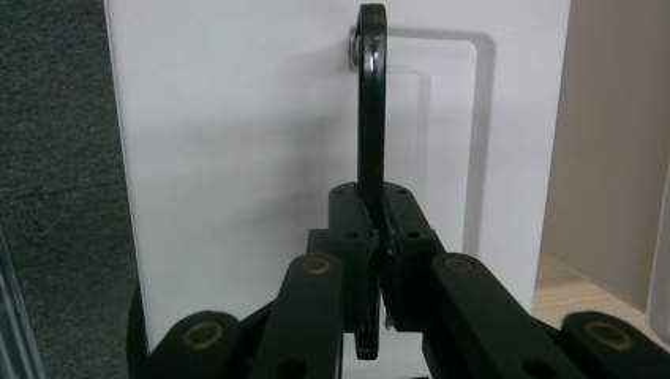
- Which is nearer in depth, the spot at <56, 161> or the spot at <343, 228>? Use a full sentence.
- Measured from the camera, the closer of the spot at <56, 161> and the spot at <343, 228> is the spot at <343, 228>.
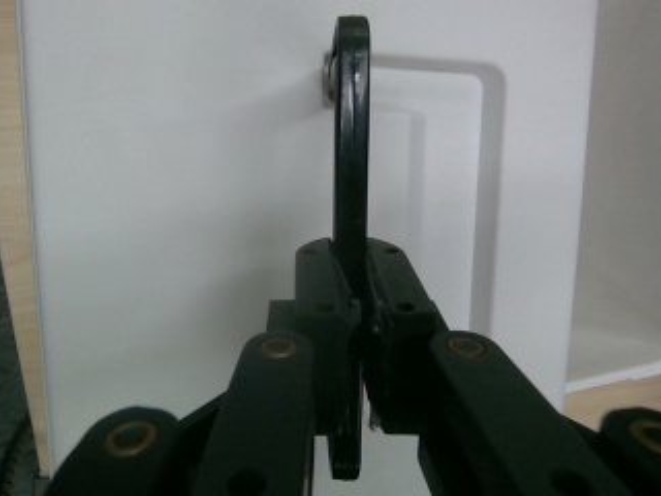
- Which is nearer in depth, the spot at <366, 255> or the spot at <1, 342>? Use a full sentence.
- Measured from the camera, the closer of the spot at <366, 255> and the spot at <1, 342> is the spot at <366, 255>.
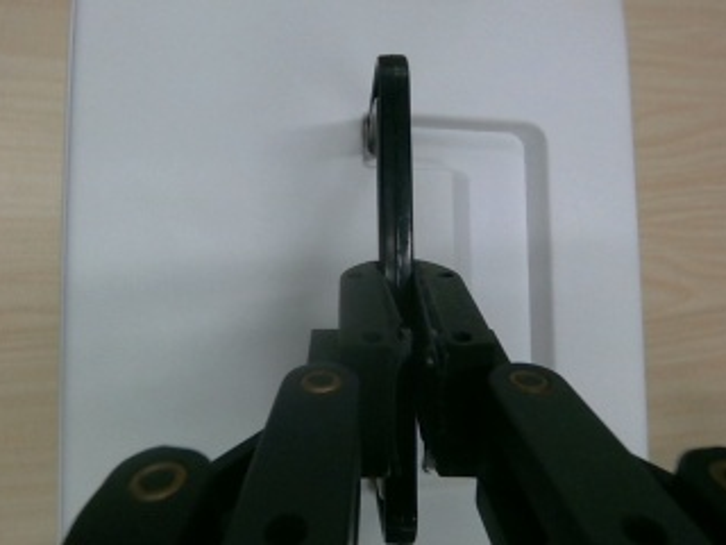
- Which is nearer in depth, the spot at <509, 507> or the spot at <23, 412>? Use a full sentence.
- Measured from the camera, the closer of the spot at <509, 507> and the spot at <23, 412> is the spot at <509, 507>.
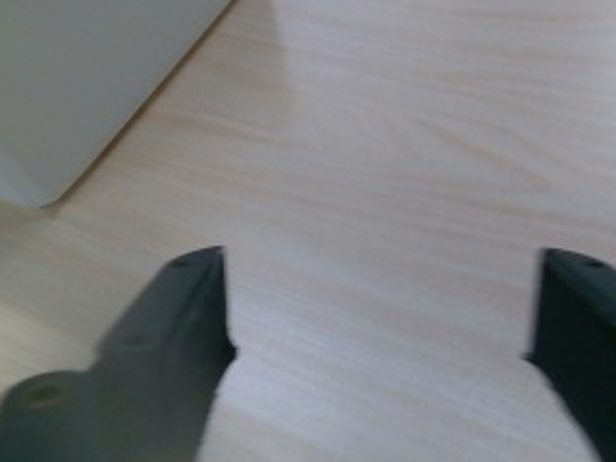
- Which is nearer in depth, the spot at <572, 222> or the spot at <162, 435>? Use a full sentence.
- Measured from the camera, the closer of the spot at <572, 222> and the spot at <162, 435> is the spot at <162, 435>.
